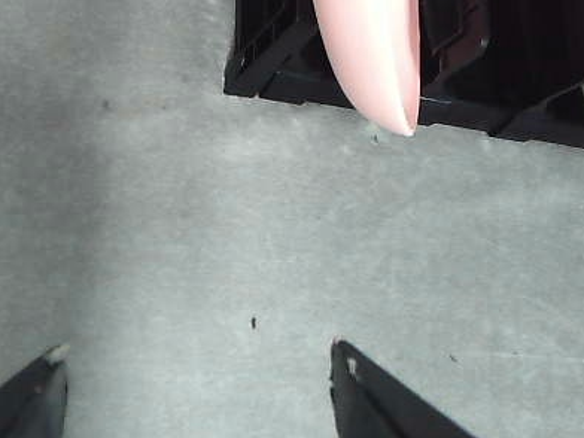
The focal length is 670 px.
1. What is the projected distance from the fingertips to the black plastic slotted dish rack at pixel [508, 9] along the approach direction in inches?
Approx. 11.3 inches
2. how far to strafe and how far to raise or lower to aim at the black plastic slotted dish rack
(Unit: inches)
6.7 inches to the right; 1.6 inches up
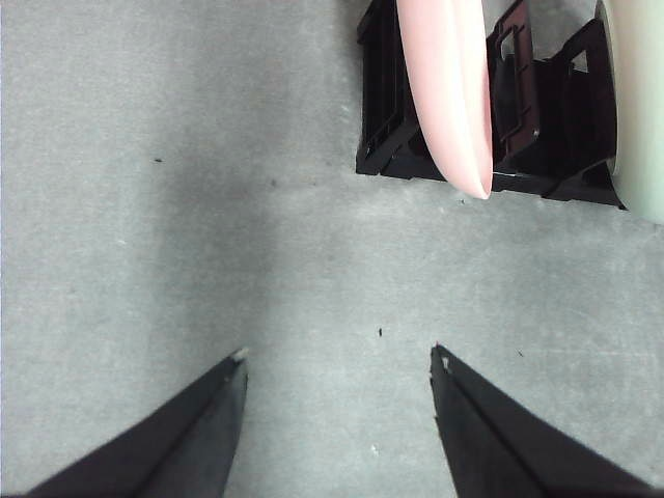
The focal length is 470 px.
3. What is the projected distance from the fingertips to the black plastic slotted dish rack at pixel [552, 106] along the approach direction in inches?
Approx. 11.4 inches
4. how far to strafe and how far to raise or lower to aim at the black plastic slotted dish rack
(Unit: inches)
6.6 inches to the right; 1.8 inches up
